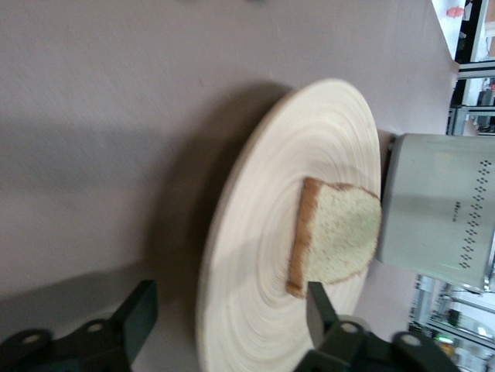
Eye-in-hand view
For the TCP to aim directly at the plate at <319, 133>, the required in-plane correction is 71 millimetres right and 102 millimetres up.
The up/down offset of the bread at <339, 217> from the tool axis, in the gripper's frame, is 24 millimetres up.
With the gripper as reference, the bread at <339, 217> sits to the right.
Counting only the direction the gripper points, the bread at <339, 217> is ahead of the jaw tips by 129 millimetres.
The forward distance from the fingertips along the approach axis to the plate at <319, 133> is 109 millimetres.
